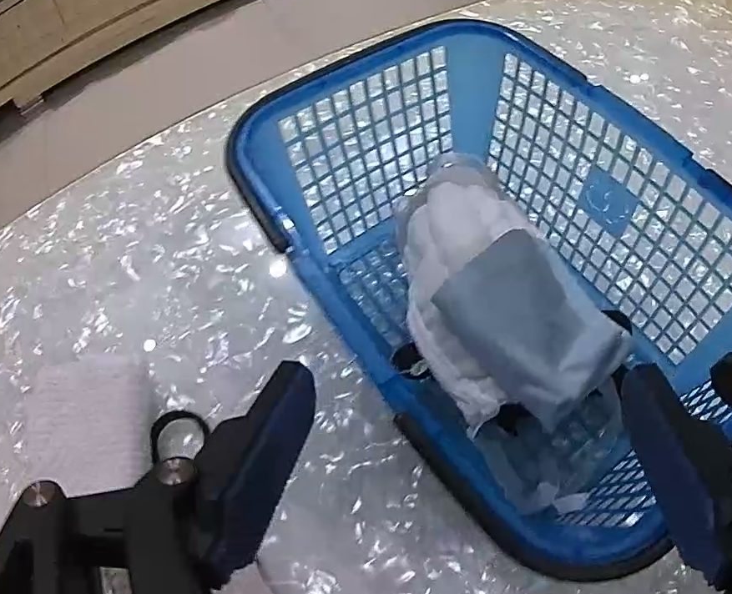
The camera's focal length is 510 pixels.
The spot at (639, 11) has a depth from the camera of 481 millimeters.
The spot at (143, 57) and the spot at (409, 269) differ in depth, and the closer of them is the spot at (409, 269).
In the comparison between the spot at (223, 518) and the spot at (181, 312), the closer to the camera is the spot at (223, 518).
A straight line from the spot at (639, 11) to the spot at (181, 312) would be 593 millimeters long.
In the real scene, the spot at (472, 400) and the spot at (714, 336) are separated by 142 millimeters, point to point.
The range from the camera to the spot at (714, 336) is 231 millimeters.
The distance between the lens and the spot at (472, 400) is 223 millimeters.
